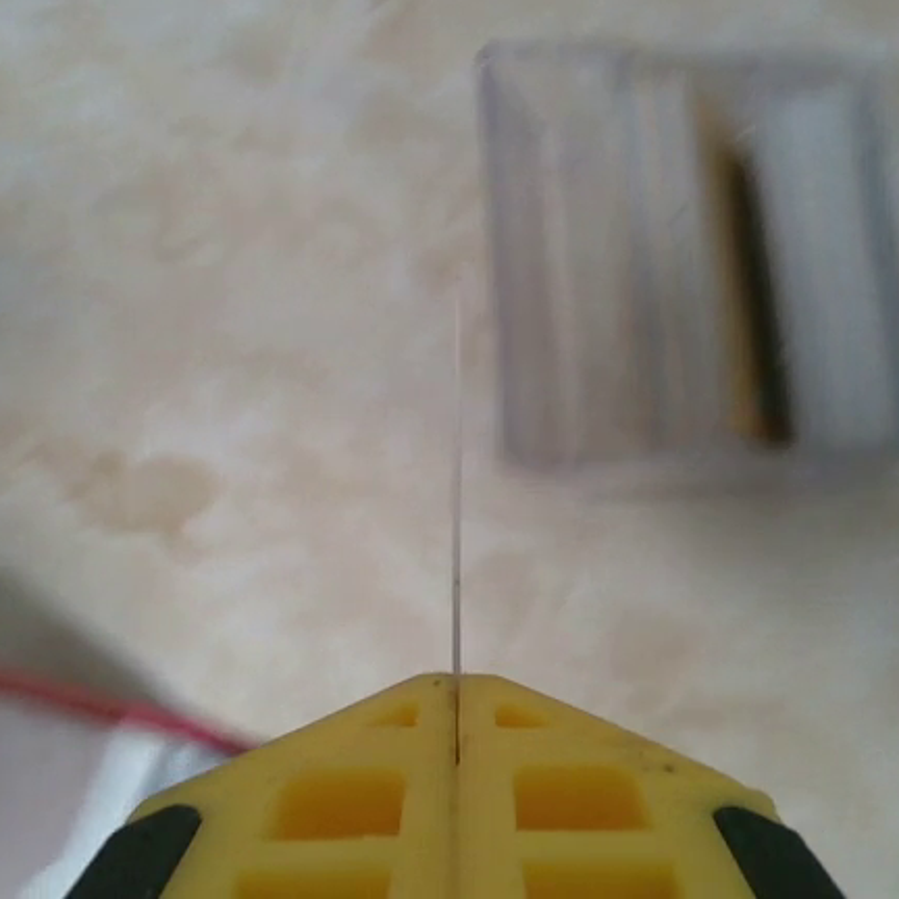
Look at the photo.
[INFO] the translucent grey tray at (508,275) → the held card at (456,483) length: 2.6 in
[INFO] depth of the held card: 9.4 in
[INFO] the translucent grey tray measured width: 4.8 in
